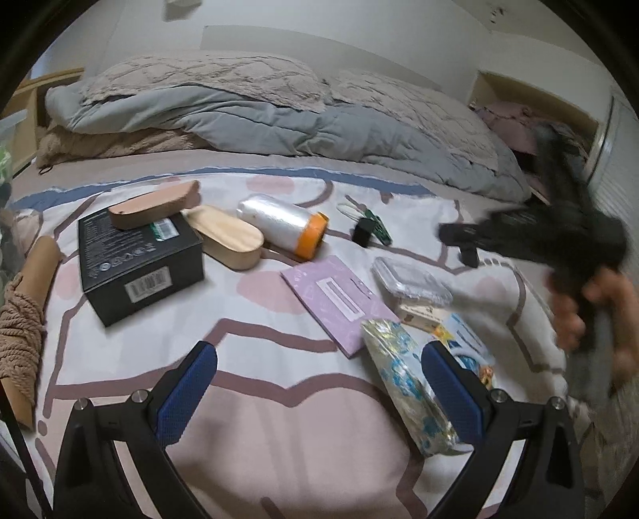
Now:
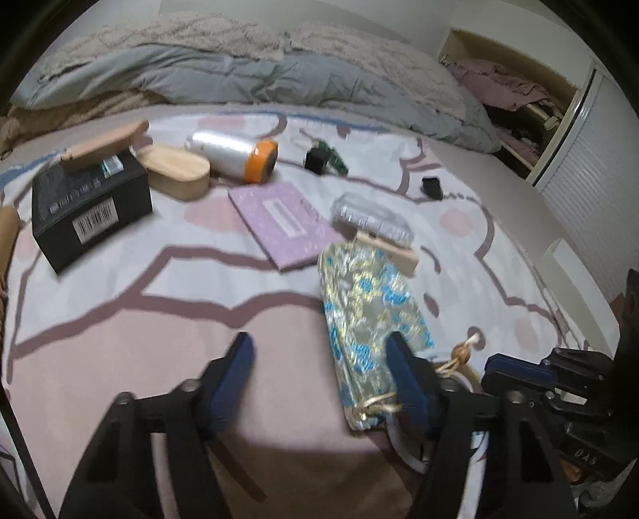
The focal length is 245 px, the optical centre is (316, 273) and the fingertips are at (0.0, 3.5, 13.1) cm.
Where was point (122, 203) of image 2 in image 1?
[175, 268]
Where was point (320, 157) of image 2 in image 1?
[367, 230]
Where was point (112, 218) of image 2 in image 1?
[166, 284]
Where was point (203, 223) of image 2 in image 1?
[257, 299]
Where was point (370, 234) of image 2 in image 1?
[411, 302]
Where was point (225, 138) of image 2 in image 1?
[277, 208]
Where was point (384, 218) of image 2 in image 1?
[424, 285]
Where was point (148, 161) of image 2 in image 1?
[200, 225]
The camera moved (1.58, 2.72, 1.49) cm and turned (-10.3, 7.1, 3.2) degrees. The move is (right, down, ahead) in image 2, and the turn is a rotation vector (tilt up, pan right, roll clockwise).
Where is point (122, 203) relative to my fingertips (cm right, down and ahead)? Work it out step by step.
Same point in image 1: (175, 268)
Lens distortion: too large to triangulate
Depth by eye ≈ 13.1 cm
Right of the camera ≈ -14.1 cm
Down from the camera ≈ -5.1 cm
From the fingertips = (right, down, depth) - fingertips = (-14.1, -5.1, 13.1) - (0.0, 3.5, 13.1) = (-14.1, -8.6, 0.0) cm
Would the fingertips close on that exact spot? no
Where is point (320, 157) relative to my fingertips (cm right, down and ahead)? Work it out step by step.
Same point in image 1: (367, 230)
Lens distortion: too large to triangulate
Depth by eye ≈ 24.6 cm
Right of the camera ≈ 0.4 cm
Down from the camera ≈ -12.6 cm
From the fingertips = (right, down, depth) - fingertips = (0.4, -12.6, 24.6) - (0.0, 3.5, 13.1) = (0.4, -16.1, 11.5) cm
Would the fingertips close on that exact spot? no
